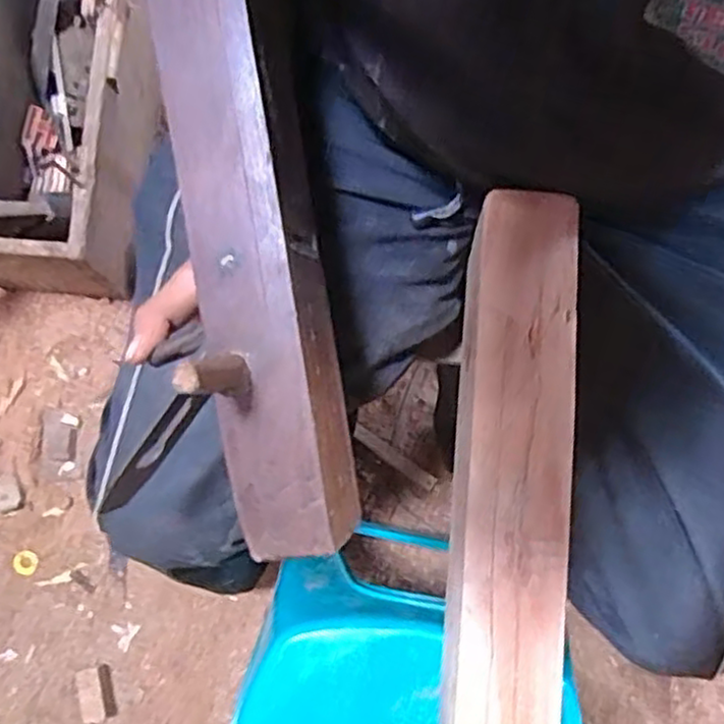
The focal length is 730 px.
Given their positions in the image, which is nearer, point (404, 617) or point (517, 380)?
point (517, 380)

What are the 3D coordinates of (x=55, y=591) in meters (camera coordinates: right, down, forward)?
(-0.414, 0.310, 0.975)

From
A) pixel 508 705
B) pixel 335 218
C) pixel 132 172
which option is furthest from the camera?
pixel 132 172

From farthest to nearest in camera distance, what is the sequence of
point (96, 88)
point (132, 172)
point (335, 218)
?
point (132, 172) → point (96, 88) → point (335, 218)

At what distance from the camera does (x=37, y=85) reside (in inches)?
40.29

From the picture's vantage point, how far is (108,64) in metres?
0.904

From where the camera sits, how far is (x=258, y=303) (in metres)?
0.342

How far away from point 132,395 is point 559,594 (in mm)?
299

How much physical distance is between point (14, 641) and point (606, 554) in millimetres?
811

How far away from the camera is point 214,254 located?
34.5cm

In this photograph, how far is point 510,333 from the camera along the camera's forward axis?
414 millimetres

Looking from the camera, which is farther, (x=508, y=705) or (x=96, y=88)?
(x=96, y=88)

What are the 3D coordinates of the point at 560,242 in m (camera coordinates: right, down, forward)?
(0.115, -0.068, 0.422)

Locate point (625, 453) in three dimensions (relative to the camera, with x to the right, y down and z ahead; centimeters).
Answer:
(18.8, 6.6, 51.2)

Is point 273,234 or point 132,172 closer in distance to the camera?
point 273,234

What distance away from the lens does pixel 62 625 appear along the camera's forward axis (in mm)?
969

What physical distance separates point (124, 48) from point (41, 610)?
74.3cm

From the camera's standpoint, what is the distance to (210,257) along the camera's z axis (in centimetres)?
34.6

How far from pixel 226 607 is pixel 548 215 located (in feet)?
2.473

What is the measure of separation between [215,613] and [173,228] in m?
0.652

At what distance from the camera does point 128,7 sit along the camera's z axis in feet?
3.132

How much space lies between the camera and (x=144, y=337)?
369 millimetres

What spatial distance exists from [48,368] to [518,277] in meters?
0.827
